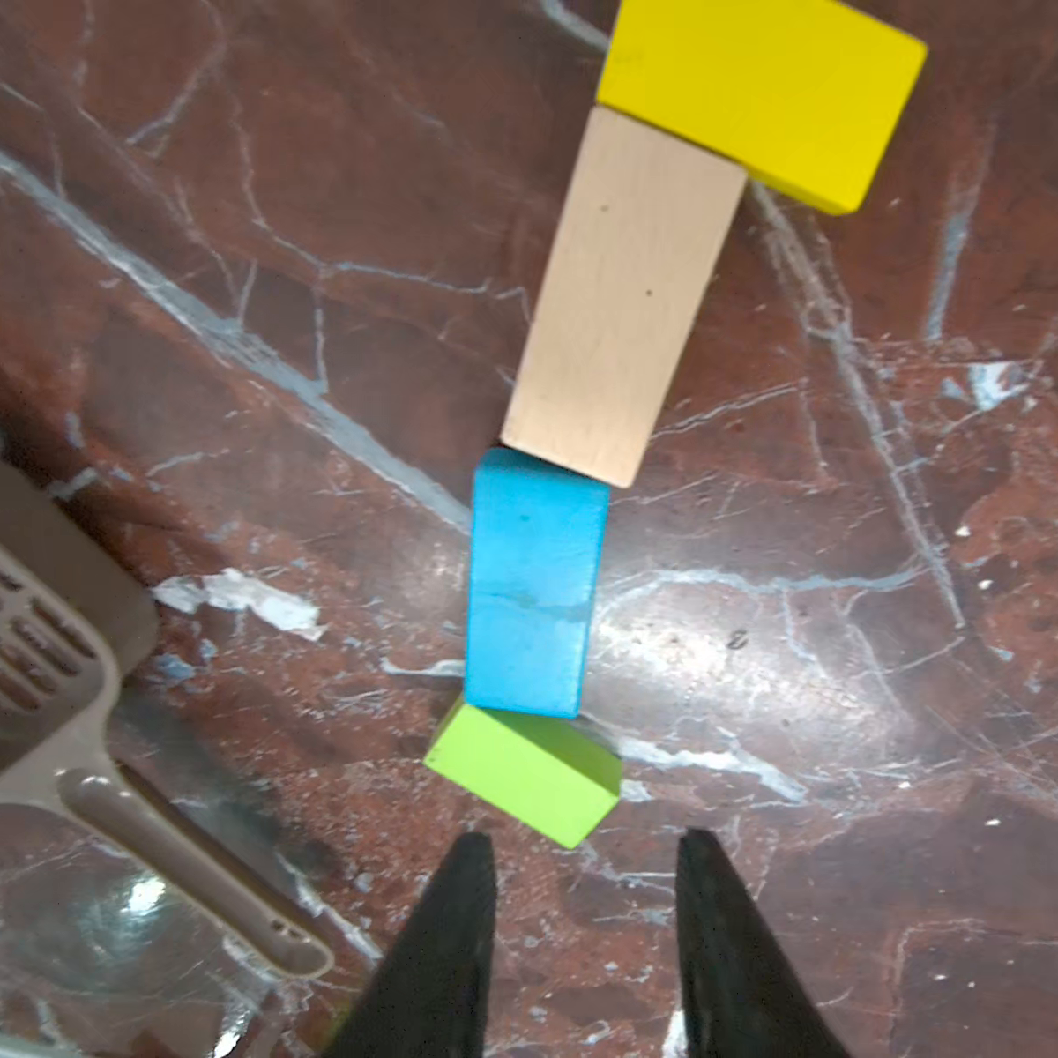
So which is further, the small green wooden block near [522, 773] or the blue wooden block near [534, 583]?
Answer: small green wooden block
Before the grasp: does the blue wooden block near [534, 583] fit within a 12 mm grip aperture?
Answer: No
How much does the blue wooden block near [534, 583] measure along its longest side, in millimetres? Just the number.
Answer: 61
